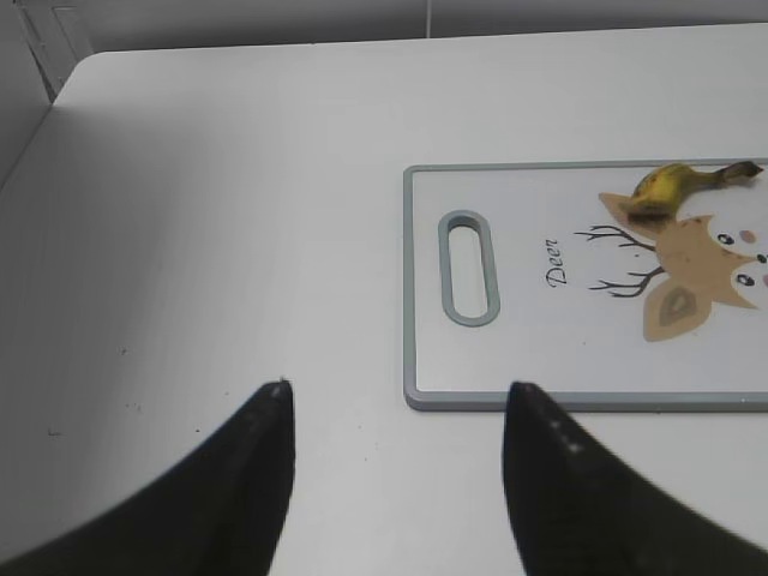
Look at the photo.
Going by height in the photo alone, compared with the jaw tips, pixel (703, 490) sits lower.
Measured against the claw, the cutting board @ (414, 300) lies right.
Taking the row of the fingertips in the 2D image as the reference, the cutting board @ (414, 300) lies above it.
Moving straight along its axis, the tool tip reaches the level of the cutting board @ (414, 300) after 29 cm.
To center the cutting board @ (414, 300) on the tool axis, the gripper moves 2 cm to the right and 10 cm down.
